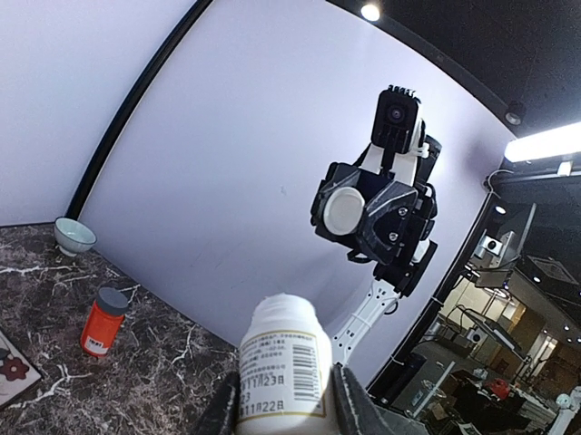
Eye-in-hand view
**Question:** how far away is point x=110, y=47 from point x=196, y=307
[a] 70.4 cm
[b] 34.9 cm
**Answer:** [a] 70.4 cm

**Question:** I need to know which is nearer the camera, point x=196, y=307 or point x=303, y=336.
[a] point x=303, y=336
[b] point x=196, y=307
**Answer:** [a] point x=303, y=336

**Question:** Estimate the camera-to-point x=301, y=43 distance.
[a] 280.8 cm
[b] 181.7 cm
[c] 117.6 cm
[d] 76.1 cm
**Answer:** [d] 76.1 cm

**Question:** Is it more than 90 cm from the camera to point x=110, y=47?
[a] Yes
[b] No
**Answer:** [b] No

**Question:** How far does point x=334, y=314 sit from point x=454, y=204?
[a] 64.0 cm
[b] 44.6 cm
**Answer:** [b] 44.6 cm

